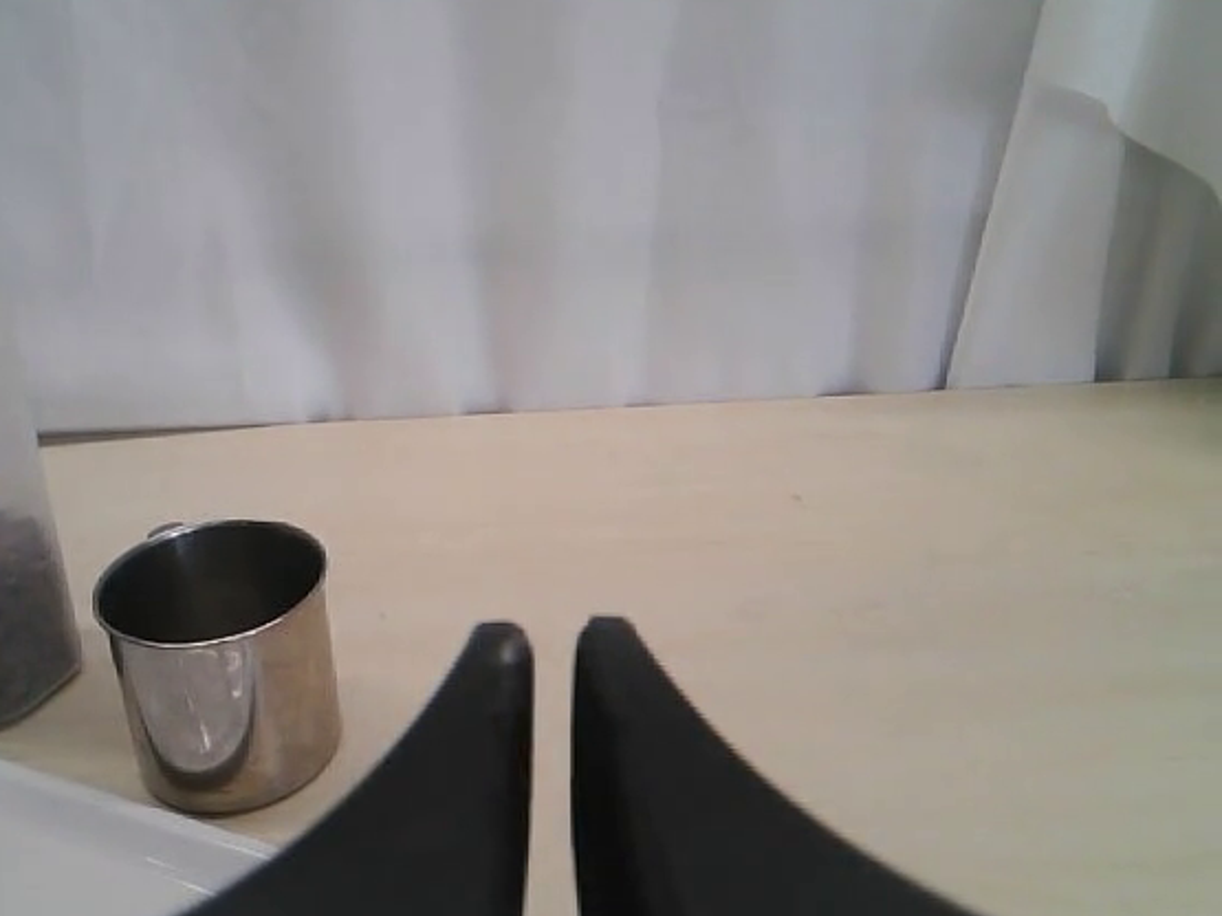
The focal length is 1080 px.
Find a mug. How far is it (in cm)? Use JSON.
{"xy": [212, 611], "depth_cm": 44.3}
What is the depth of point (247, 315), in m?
0.688
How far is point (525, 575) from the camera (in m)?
0.547
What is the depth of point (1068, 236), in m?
0.701
